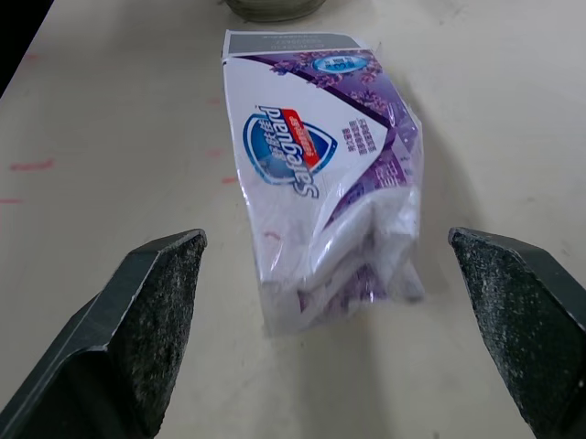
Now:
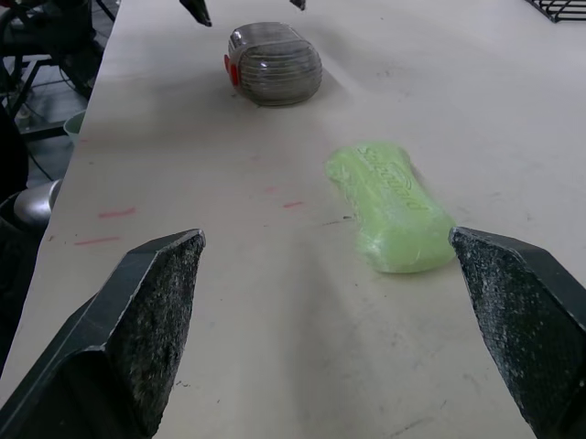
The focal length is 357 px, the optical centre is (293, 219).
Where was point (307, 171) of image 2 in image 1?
hidden
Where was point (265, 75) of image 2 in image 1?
out of view
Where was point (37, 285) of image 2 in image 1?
out of view
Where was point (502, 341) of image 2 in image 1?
on the gripper
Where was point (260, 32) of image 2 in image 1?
out of view
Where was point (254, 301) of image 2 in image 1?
hidden
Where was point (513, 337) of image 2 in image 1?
on the gripper
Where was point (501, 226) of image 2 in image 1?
hidden
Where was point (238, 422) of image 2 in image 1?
out of view
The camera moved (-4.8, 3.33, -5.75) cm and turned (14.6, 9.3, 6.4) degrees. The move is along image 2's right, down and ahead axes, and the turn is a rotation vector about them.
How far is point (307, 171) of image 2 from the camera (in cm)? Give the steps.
Same point in image 1: hidden, so can't triangulate
Estimated depth: about 22.2 cm
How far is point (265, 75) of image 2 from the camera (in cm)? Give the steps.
Same point in image 1: out of view, so can't triangulate
Estimated depth: about 26.7 cm
